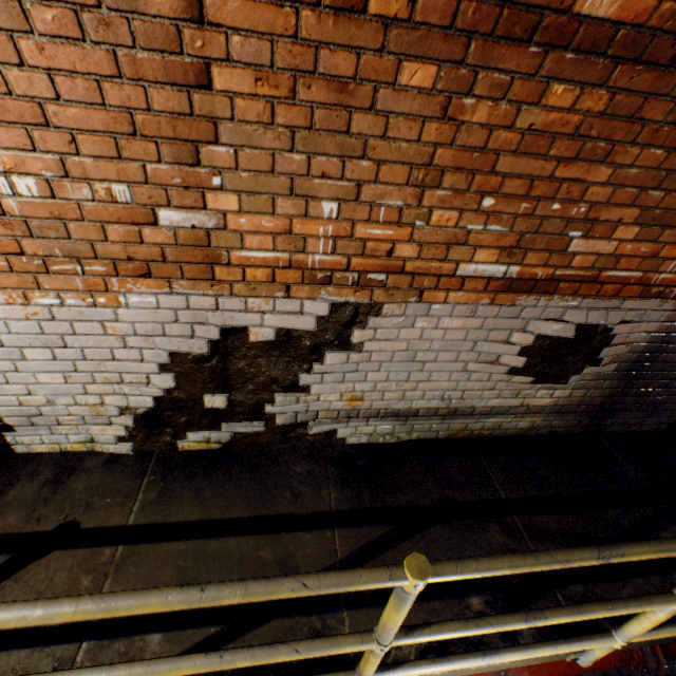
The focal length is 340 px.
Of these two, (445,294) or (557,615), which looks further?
(445,294)

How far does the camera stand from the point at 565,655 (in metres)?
1.77

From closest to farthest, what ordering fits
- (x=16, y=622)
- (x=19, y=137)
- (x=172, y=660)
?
1. (x=16, y=622)
2. (x=172, y=660)
3. (x=19, y=137)

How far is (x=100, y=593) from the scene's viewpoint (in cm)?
77

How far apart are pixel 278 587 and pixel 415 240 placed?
1.59m

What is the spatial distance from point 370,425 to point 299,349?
0.95 meters

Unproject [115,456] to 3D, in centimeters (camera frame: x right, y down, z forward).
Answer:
(-159, 85, 241)

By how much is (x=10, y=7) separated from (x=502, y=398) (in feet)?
10.6

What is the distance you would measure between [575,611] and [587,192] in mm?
1874

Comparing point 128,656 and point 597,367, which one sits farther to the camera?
point 597,367

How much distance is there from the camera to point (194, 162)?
56.9 inches

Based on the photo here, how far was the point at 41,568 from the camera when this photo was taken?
1818 millimetres

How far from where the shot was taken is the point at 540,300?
2.15 meters

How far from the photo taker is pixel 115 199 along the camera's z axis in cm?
151

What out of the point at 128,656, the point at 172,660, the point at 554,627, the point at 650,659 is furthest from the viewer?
the point at 650,659

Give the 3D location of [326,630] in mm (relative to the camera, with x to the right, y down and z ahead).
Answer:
(-57, 1493, 1728)

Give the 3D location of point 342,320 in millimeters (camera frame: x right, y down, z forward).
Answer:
(29, -106, 2051)

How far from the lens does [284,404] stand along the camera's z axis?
2.35m

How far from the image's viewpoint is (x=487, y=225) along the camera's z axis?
179 cm

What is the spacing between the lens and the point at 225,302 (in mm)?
1891

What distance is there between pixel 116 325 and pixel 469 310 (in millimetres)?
2083

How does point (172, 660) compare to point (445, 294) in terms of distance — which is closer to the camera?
point (172, 660)

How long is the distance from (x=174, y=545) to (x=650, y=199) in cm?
327
